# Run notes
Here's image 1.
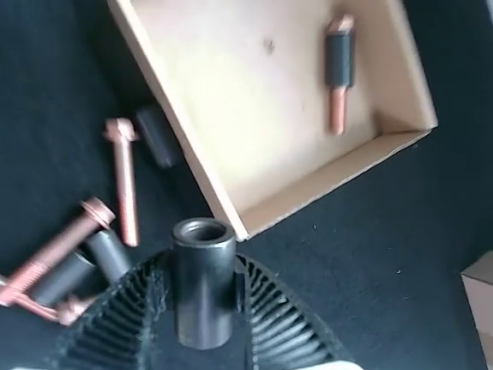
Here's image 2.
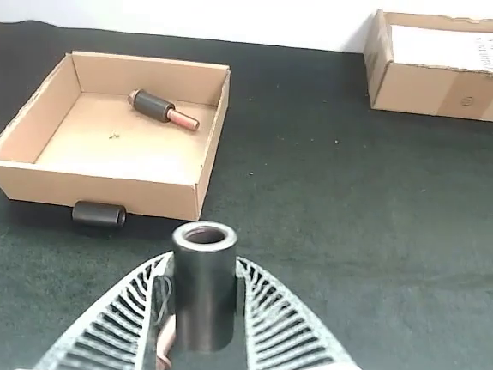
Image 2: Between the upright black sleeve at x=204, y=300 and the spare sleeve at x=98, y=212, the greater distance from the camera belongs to the spare sleeve.
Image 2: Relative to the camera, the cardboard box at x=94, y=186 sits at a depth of 0.284 m.
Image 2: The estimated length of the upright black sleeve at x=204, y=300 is 0.041 m.
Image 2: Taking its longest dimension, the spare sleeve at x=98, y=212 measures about 0.039 m.
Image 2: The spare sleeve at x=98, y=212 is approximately 0.017 m in width.
